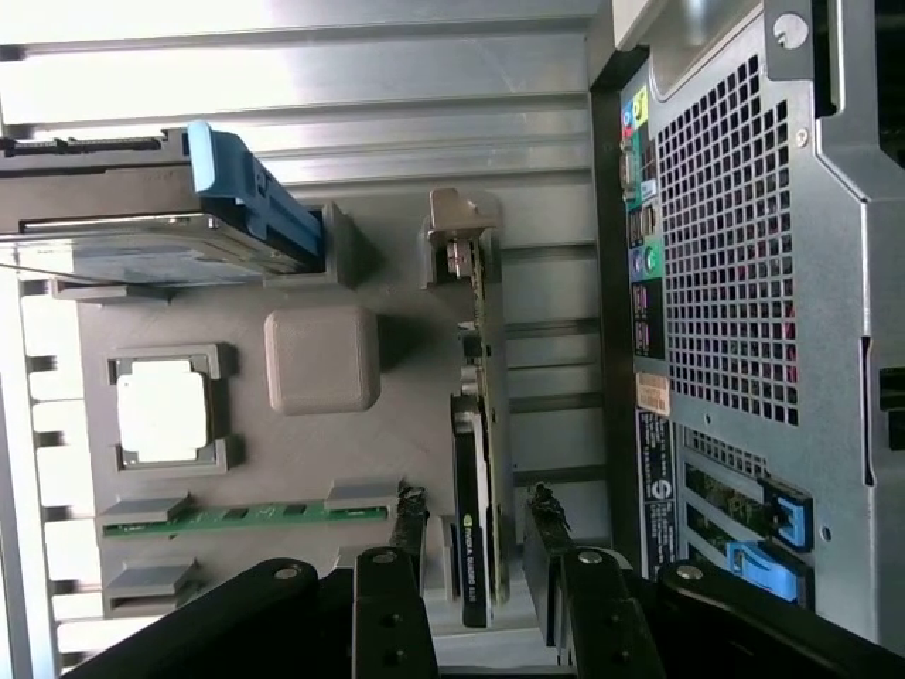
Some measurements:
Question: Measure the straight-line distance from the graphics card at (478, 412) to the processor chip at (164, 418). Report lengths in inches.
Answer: 6

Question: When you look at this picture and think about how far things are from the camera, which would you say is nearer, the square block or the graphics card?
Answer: square block

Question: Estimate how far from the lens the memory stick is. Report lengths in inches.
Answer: 11

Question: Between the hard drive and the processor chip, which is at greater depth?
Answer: processor chip

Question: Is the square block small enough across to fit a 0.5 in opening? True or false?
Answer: false

